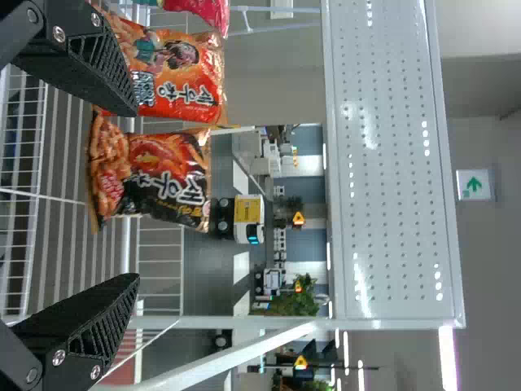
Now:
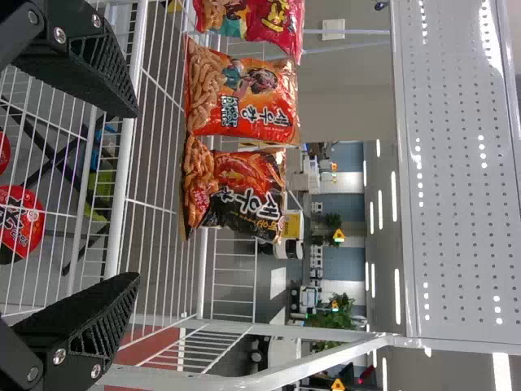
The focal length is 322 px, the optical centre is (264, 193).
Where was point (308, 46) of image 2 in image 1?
[255, 25]
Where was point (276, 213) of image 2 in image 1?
[200, 197]
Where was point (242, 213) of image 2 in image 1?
[161, 199]
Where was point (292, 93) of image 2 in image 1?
[217, 69]
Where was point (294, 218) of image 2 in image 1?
[254, 203]
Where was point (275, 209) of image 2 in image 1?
[198, 194]
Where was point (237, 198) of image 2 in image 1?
[154, 182]
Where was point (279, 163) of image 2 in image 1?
[202, 144]
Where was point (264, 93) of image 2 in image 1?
[184, 68]
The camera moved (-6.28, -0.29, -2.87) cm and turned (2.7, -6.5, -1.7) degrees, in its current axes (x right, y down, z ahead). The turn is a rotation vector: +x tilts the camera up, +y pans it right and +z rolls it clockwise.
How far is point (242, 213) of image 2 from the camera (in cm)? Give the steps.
In image 1: (161, 199)
Lens distortion: small
Without the rotation = (161, 199) rotated by (-2.7, 6.5, 1.7) degrees = (200, 211)
Shift in x = 200 - 242 = -42 px
Pixels from centre = 200 - 264 = -64 px
Depth = (focal length * move right - pixels from centre * move ahead) / shift = (322 * (-6.28) - (-64) * (-2.87)) / (-42) = (-2022.16 - 183.68) / (-42) = -2205.84 / (-42) = 52.5 cm
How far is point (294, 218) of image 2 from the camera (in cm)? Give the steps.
In image 1: (254, 203)
Lens distortion: small
Without the rotation = (254, 203) rotated by (-2.7, 6.5, 1.7) degrees = (290, 219)
Shift in x = 290 - 294 = -4 px, too small to triangulate
Estimated depth ≈ 475.5 cm
